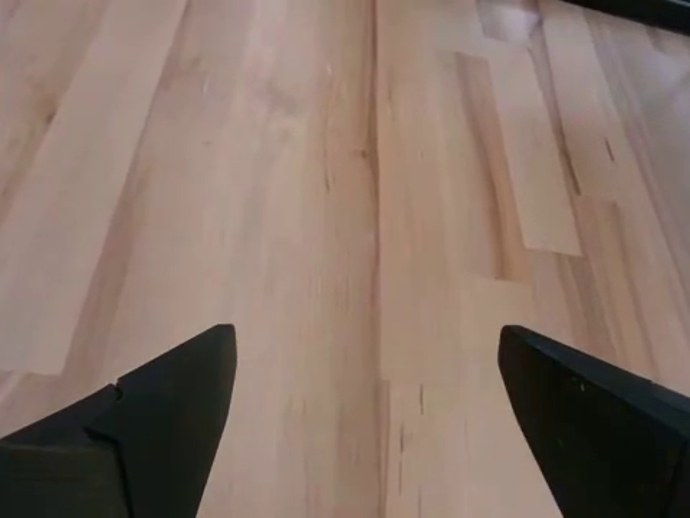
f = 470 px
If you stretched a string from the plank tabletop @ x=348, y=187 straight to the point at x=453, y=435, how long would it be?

14 cm.

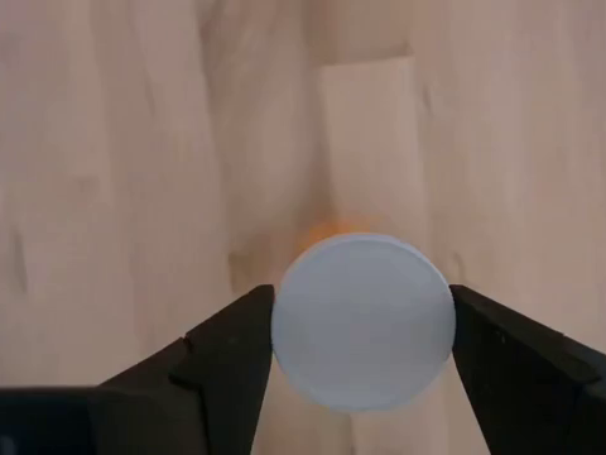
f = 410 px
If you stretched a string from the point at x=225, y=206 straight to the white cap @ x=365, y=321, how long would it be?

11 cm.

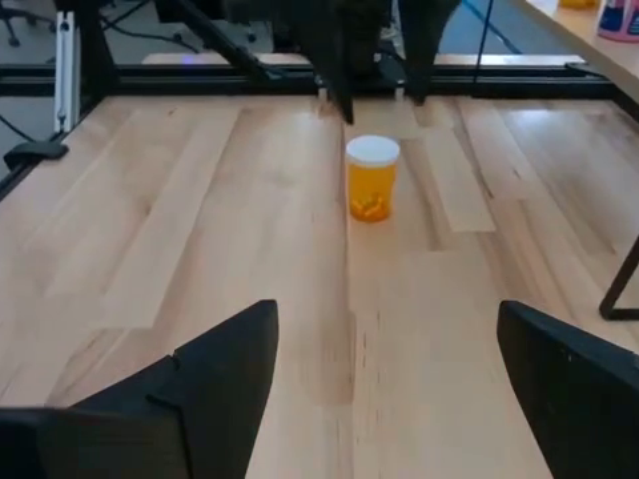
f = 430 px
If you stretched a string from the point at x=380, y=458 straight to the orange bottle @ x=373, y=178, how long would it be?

21 cm.

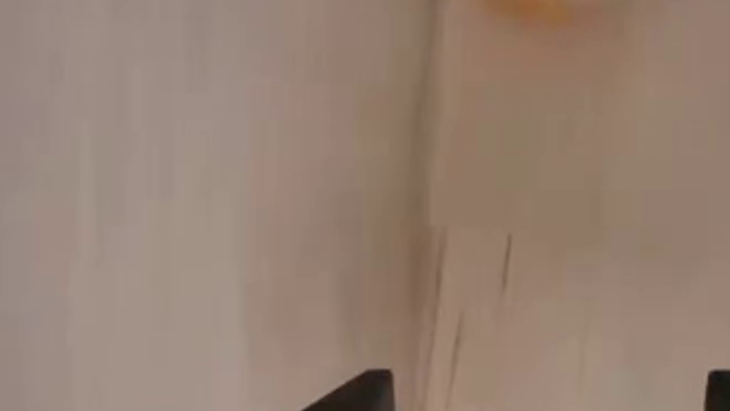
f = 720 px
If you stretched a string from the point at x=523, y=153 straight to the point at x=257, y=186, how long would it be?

7 cm.

